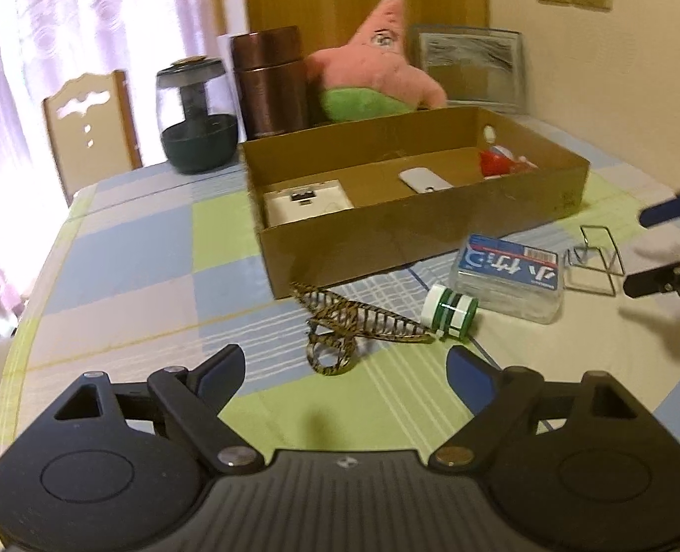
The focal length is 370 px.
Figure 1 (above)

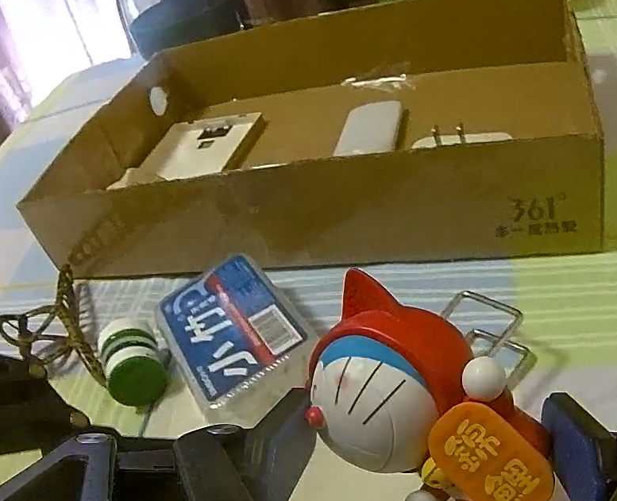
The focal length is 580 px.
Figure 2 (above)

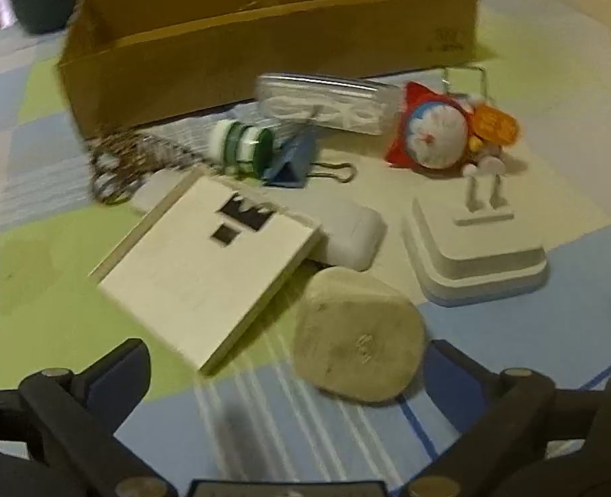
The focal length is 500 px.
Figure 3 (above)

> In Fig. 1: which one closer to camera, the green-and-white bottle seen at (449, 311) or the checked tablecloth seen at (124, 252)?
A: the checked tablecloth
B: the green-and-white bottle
B
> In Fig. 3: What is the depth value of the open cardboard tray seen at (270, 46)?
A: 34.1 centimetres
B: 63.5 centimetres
A
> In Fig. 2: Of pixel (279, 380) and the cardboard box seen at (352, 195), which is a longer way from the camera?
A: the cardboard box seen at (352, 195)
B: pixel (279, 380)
A
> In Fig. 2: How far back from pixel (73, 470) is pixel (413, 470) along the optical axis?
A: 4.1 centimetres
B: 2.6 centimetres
A
